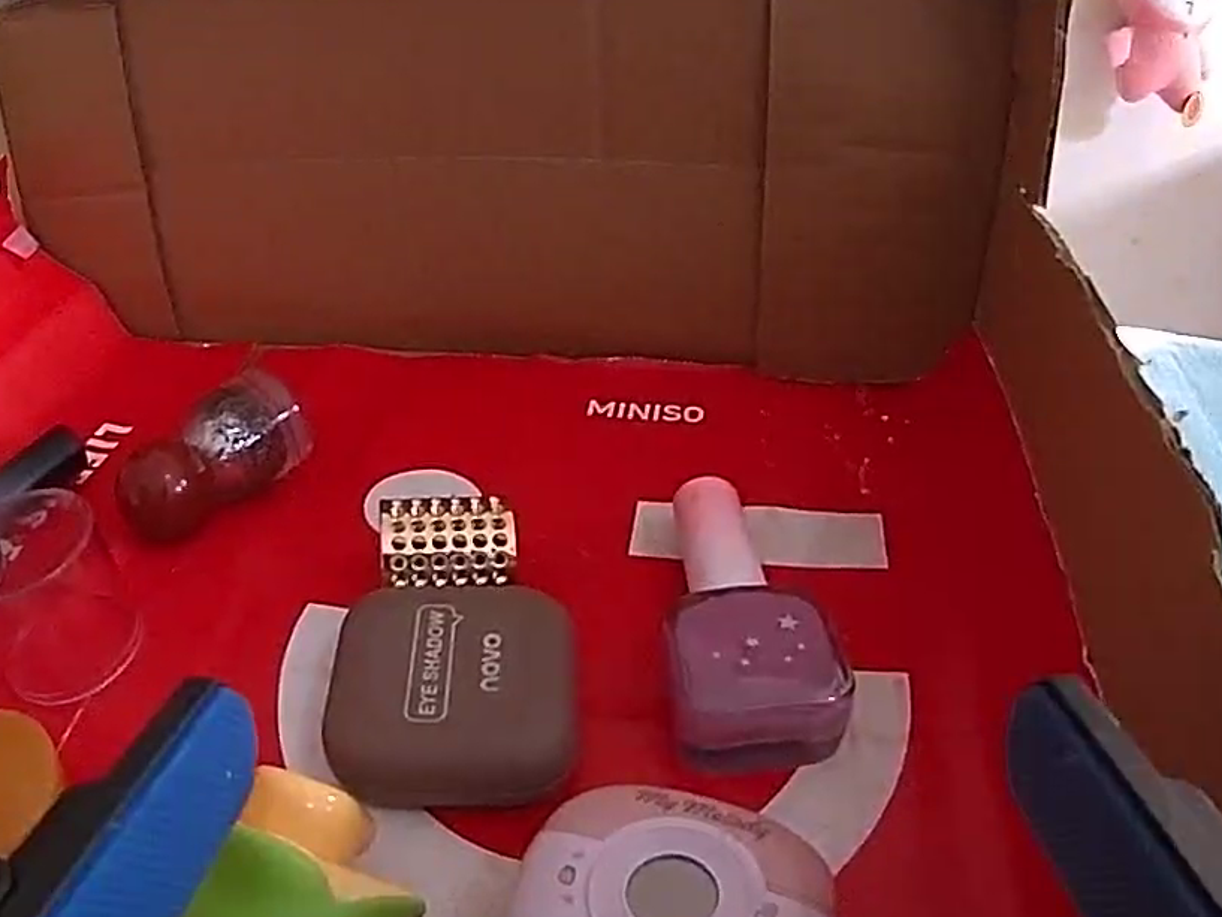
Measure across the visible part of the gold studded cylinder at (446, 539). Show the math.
Actual size ≈ 3.0 cm
Opposite edges: (379, 541), (517, 537)
Apparent size = √((517 - 379)² + (541 - 537)²) = 138 px
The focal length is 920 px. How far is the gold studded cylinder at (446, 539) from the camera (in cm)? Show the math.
Distance = focal length · actual size / apparent size = 920 · 3.0 / 138 = 20.0 cm
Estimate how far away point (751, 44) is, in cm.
23.1
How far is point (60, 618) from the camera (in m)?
0.164
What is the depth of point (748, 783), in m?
0.168
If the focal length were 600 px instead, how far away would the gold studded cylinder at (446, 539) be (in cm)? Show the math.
Distance = focal length · actual size / apparent size = 600 · 3.0 / 138 = 13.0 cm
